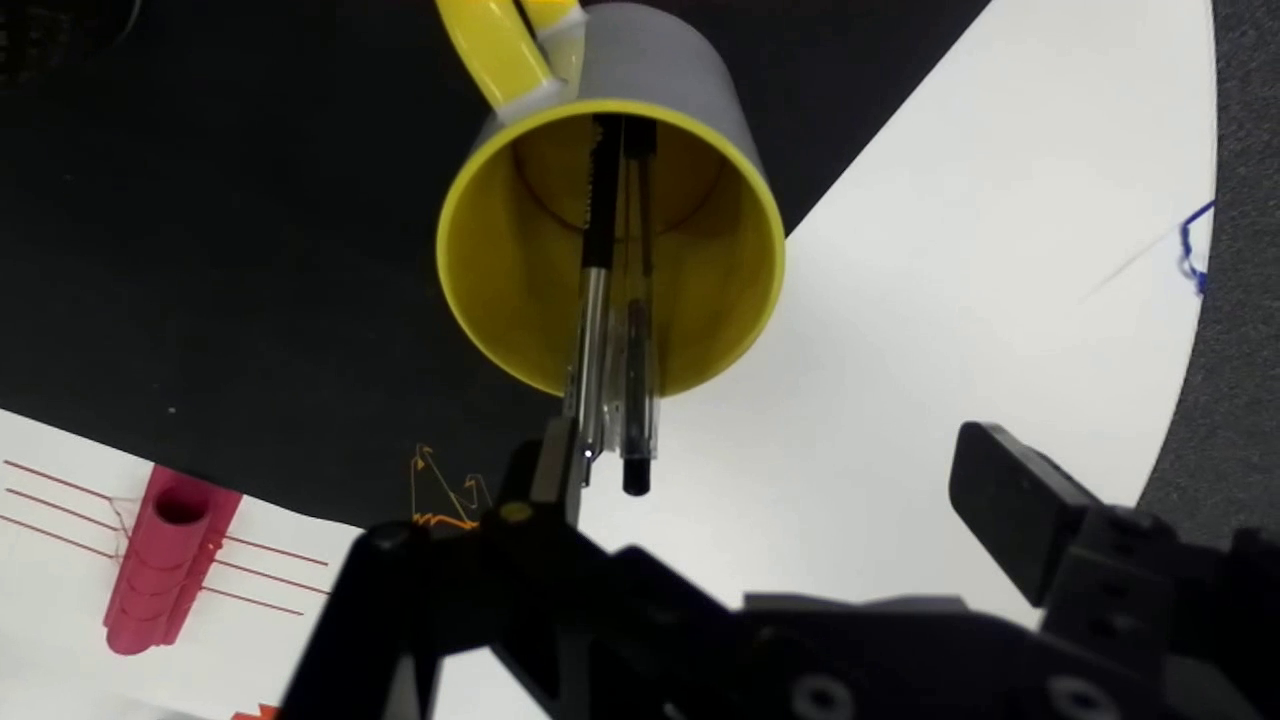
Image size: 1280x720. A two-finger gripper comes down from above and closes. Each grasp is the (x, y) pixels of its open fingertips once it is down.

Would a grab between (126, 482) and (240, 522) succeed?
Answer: No

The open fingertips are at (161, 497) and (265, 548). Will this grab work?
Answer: No

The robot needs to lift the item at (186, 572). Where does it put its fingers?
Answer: [[112, 554], [217, 584]]

